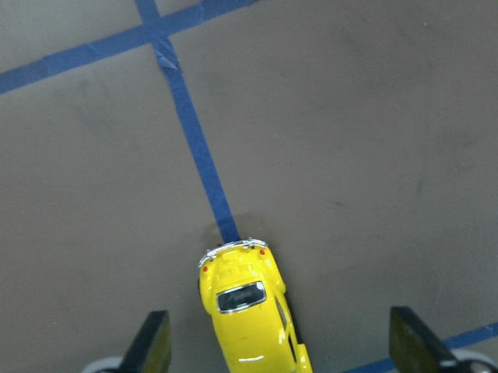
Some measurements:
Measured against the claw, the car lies left.
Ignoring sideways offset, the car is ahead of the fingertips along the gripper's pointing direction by 3.0 centimetres.
